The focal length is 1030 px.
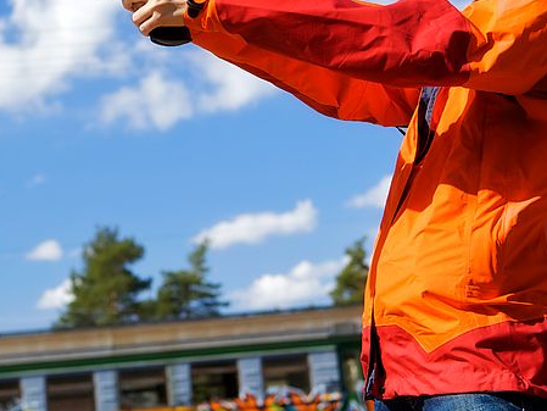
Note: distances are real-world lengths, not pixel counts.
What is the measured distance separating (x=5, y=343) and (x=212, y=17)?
12920 millimetres

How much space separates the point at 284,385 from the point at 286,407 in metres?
0.32

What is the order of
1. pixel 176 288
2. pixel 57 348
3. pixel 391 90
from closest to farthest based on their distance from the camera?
1. pixel 391 90
2. pixel 57 348
3. pixel 176 288

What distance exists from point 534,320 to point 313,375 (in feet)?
40.7

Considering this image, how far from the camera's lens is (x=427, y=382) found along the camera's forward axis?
4.96 ft

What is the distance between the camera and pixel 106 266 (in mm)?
45003

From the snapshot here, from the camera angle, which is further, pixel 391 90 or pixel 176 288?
pixel 176 288

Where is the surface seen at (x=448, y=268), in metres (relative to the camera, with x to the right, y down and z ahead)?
(0.25, 0.09, 1.50)

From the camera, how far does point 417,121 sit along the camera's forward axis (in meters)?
1.67

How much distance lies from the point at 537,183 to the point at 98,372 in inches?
494

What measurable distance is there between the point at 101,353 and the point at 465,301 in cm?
1257

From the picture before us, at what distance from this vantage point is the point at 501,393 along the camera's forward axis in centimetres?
147

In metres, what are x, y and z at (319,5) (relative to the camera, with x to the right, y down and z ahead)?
(0.06, -0.28, 1.45)

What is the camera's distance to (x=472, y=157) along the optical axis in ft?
5.06

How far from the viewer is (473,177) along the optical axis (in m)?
1.53

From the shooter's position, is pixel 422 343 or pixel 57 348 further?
pixel 57 348

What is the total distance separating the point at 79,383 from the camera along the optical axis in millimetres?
13547

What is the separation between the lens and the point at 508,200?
150cm

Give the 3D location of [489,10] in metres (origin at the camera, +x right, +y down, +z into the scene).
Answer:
(0.30, -0.28, 1.48)

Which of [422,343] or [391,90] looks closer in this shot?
[422,343]

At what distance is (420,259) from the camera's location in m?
1.53

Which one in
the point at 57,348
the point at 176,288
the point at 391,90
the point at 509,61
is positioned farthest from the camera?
the point at 176,288

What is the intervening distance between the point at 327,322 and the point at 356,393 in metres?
1.02
